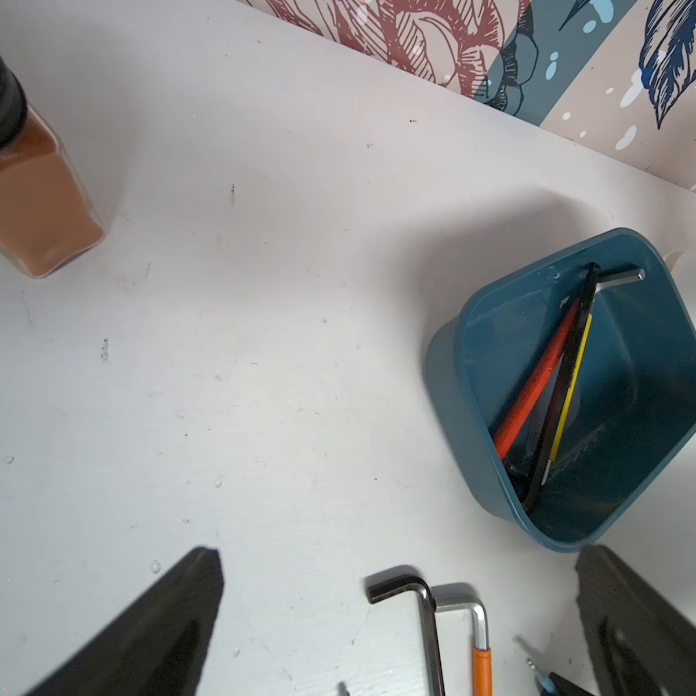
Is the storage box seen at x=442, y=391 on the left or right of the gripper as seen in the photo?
Right.
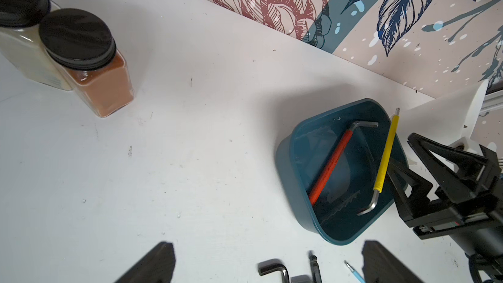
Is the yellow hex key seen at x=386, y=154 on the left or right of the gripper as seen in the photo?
Right.
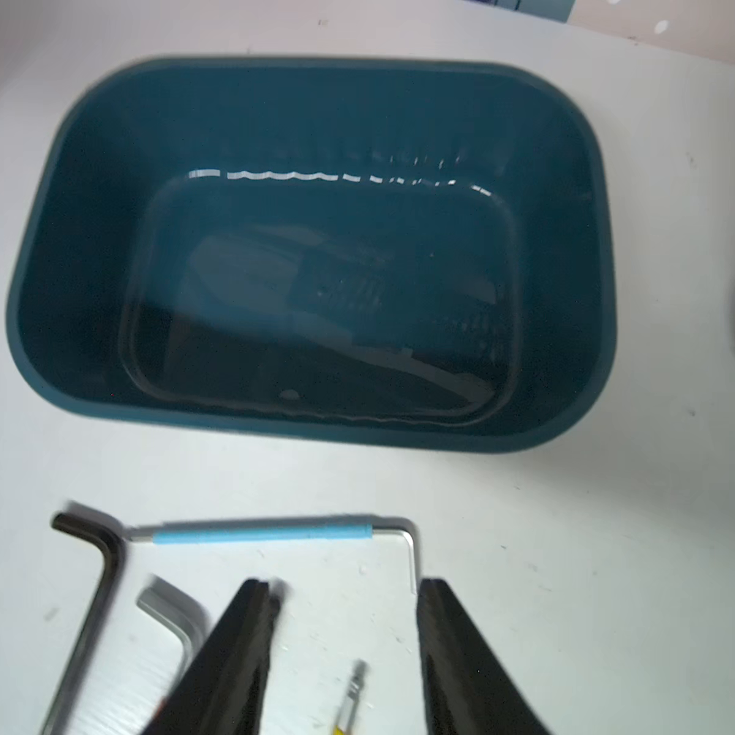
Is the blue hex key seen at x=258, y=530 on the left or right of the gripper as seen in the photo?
Left.
